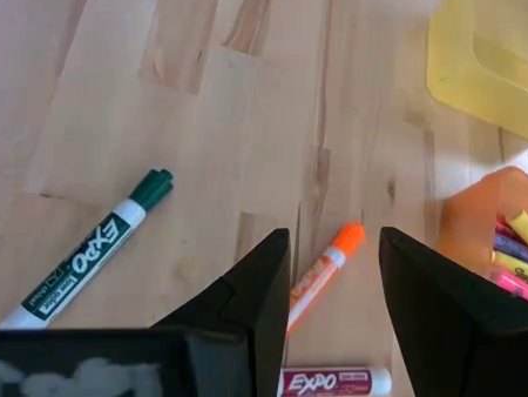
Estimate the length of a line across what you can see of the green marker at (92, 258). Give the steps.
True span ≈ 1.8 cm
Endpoints: (79, 245), (102, 267)
Span in the image = √((102 - 79)² + (267 - 245)²) = 32 px
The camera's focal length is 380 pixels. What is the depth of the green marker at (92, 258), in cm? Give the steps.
Distance = focal length · true span / span in the image = 380 · 1.8 / 32 = 21.4 cm
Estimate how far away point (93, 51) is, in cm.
25.7
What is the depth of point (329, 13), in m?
0.354
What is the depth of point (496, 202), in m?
0.282
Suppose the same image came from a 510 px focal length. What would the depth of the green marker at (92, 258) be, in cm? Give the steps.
Distance = focal length · true span / span in the image = 510 · 1.8 / 32 = 28.7 cm
